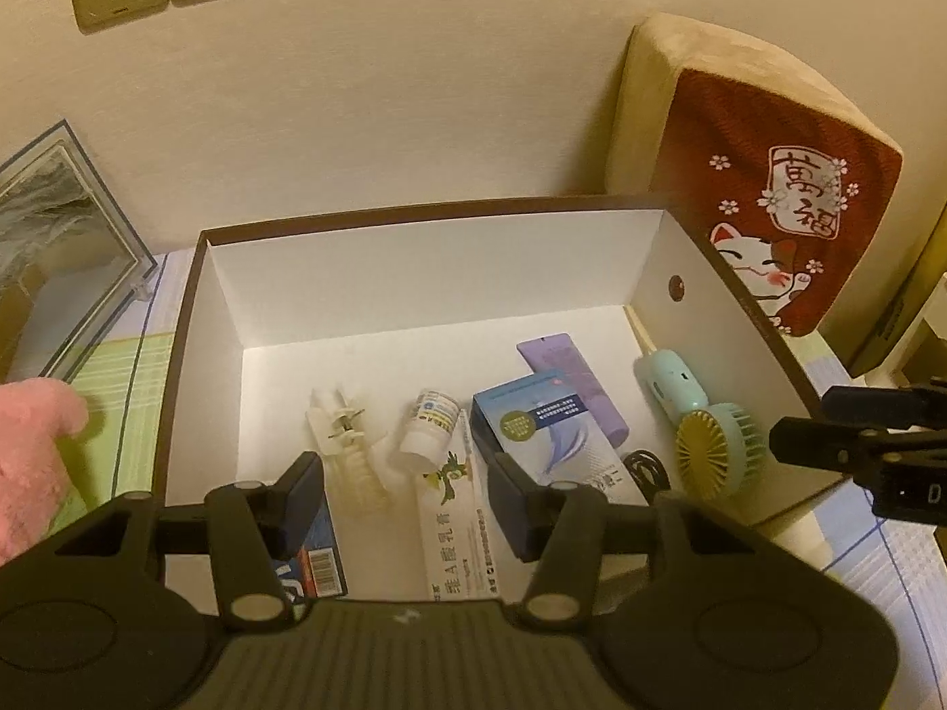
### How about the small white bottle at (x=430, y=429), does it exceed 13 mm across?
yes

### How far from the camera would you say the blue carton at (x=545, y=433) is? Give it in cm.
Depth: 29.4 cm.

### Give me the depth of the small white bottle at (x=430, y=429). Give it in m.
That's 0.290 m.

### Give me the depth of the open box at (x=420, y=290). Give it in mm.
371 mm.

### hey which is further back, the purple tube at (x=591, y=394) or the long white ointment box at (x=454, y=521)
It's the purple tube.

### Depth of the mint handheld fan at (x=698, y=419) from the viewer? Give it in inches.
11.3 in, roughly.

